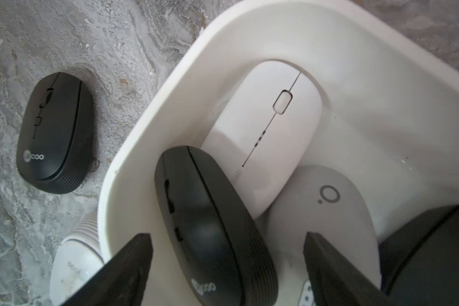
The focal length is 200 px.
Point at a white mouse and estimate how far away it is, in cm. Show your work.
Location: (270, 127)
Edges: (223, 109), (300, 160)
Span in the image = sqrt((300 - 223)^2 + (160 - 109)^2) = 92 px
Actual span ≈ 5.6 cm
Distance = focal length * actual span / span in the image = 200 * 5.6 / 92 = 12.2 cm
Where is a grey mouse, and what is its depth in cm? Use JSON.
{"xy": [325, 201], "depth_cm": 11.4}
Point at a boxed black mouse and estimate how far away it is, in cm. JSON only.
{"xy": [212, 226], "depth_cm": 9.2}
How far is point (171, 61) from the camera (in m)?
0.167
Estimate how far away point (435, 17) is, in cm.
13.0
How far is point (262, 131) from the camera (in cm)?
12.1
